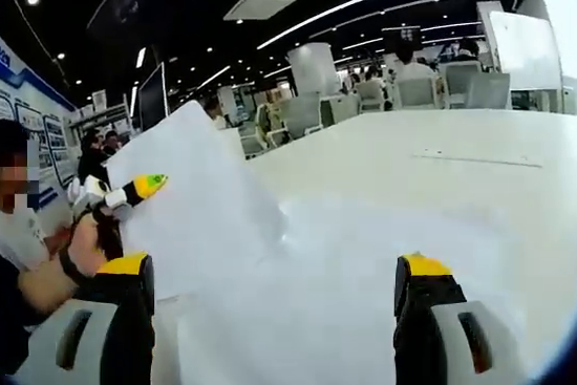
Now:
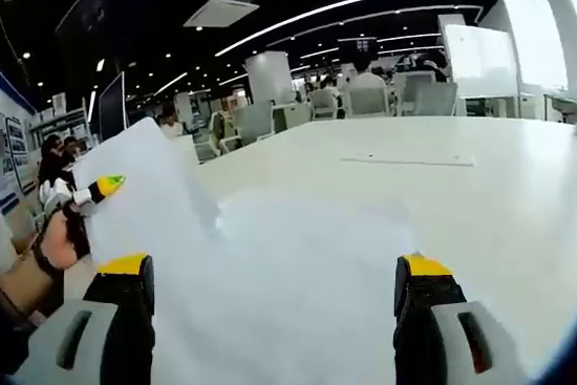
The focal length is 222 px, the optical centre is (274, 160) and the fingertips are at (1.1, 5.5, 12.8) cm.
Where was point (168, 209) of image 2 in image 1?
[217, 214]
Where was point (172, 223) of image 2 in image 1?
[222, 231]
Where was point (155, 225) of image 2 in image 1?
[202, 232]
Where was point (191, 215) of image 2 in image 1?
[242, 218]
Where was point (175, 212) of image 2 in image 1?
[226, 218]
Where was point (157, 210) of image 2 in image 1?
[204, 215]
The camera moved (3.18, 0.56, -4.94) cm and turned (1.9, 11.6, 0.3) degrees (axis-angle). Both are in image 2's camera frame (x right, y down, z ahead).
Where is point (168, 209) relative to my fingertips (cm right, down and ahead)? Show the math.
Match in image 1: (217, 214)
Lens distortion: too large to triangulate
Depth by eye ~ 30.5 cm
Right of the camera ~ -16.1 cm
Down from the camera ~ 7.5 cm
Offset = (right, down, depth) - fingertips = (-16.1, 7.5, 30.5) - (1.1, 5.5, 12.8) = (-17.2, 2.0, 17.7) cm
Would the fingertips close on that exact spot? no
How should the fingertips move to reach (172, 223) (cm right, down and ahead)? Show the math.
Match in image 1: (222, 231)
Lens distortion: too large to triangulate
Depth by eye ~ 29.3 cm
Right of the camera ~ -15.0 cm
Down from the camera ~ 9.4 cm
Offset = (right, down, depth) - fingertips = (-15.0, 9.4, 29.3) - (1.1, 5.5, 12.8) = (-16.1, 3.9, 16.5) cm
Would the fingertips close on that exact spot? no
